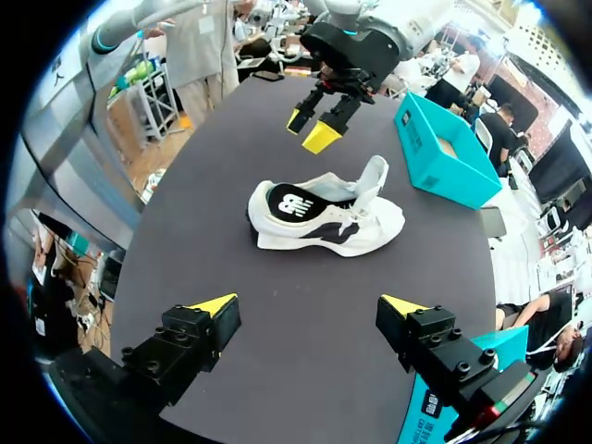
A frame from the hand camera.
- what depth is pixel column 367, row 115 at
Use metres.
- 0.60 metres
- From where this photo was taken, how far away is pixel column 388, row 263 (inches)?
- 14 inches
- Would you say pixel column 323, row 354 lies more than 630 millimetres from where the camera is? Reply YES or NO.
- NO
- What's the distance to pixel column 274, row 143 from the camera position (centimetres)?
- 46 centimetres
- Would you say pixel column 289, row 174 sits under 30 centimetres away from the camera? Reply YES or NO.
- NO
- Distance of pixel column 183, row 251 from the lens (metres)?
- 0.31 metres
